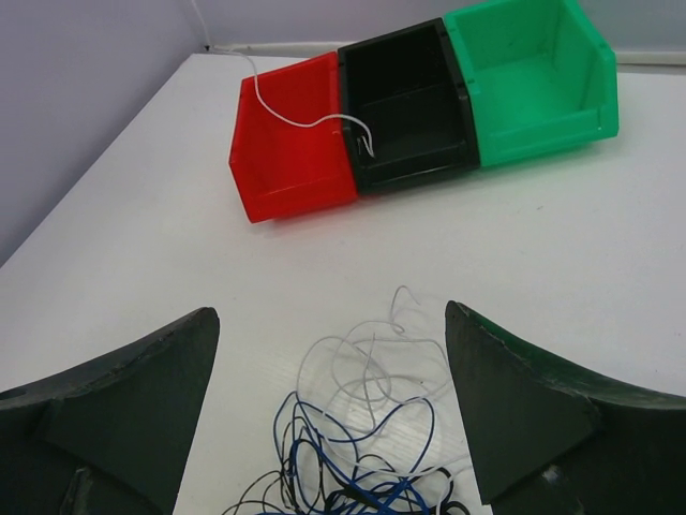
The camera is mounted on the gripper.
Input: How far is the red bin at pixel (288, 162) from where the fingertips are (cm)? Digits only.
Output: 39.8
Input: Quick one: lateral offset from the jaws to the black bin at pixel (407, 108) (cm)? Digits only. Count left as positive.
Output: -8.3
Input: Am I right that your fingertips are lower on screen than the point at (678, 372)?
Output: no
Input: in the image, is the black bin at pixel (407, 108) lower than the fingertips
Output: no
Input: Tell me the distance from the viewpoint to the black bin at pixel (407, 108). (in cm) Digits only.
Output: 50.8
